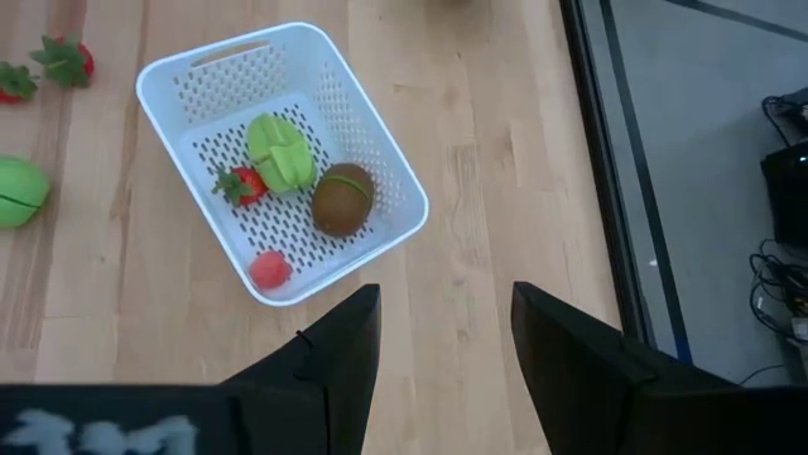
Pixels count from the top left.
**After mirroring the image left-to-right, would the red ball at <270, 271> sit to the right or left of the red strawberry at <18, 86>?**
left

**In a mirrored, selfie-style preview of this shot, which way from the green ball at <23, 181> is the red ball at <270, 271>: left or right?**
left

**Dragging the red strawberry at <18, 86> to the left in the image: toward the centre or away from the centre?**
away from the centre

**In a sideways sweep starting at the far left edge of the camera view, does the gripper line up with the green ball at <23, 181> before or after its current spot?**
before

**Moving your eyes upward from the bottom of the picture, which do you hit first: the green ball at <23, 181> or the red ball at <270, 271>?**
the red ball

